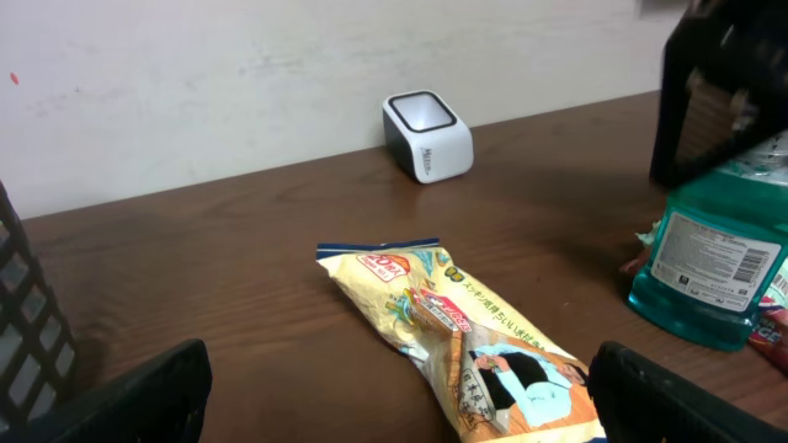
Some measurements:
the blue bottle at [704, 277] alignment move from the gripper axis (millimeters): 204 to the right, 75 down
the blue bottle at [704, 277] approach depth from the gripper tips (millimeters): 148
